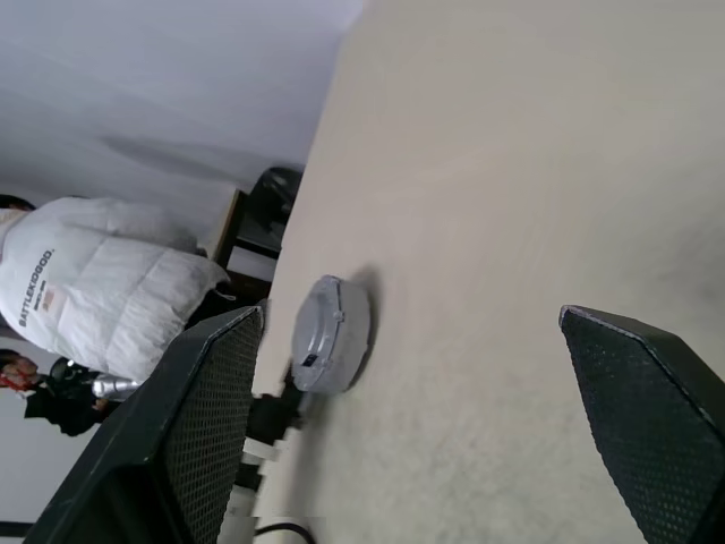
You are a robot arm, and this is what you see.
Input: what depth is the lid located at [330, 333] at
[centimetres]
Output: 31.7 centimeters
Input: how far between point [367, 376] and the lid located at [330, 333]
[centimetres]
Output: 3.9 centimeters
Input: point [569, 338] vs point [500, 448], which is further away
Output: Point [500, 448]
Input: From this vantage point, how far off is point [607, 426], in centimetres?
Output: 8.5 centimeters
